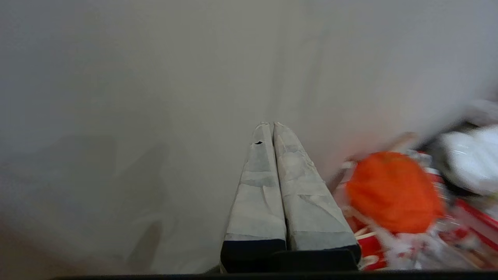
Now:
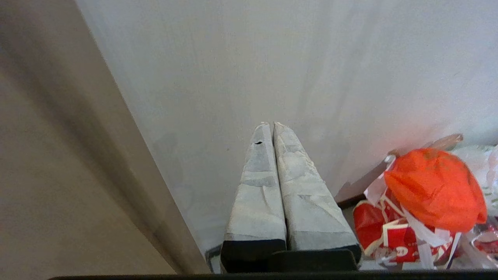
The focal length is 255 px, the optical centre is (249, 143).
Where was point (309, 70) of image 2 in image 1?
[245, 96]
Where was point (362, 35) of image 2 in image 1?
[293, 57]
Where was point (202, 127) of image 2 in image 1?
[138, 170]
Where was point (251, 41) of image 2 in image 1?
[171, 77]
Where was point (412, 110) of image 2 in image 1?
[362, 118]
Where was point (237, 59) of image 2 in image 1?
[160, 98]
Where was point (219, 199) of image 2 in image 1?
[177, 235]
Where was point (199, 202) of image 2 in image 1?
[155, 242]
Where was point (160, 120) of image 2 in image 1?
[86, 171]
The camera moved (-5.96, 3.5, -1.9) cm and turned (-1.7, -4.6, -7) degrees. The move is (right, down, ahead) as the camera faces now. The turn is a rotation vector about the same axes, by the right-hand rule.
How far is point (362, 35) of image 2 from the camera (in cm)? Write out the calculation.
Match in image 1: (293, 57)
Lens distortion: small
Without the rotation = (293, 57) rotated by (1.7, 4.6, 7) degrees = (326, 54)
Disparity in x = 326 - 362 = -36 px
Pixels from centre = 326 - 249 = 77 px
Depth = (focal length · move right - pixels from centre · move ahead) / disparity = (255 · (-5.96) - 77 · (-1.9)) / (-36) = (-1519.8 - (-146.3)) / (-36) = -1373.5 / (-36) = 38.2 cm
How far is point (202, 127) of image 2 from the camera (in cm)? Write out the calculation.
Match in image 1: (138, 170)
Lens distortion: small
Without the rotation = (138, 170) rotated by (1.7, 4.6, 7) degrees = (160, 150)
Disparity in x = 160 - 202 = -42 px
Pixels from centre = 160 - 249 = -89 px
Depth = (focal length · move right - pixels from centre · move ahead) / disparity = (255 · (-5.96) - (-89) · (-1.9)) / (-42) = (-1519.8 - 169.1) / (-42) = -1688.9 / (-42) = 40.2 cm
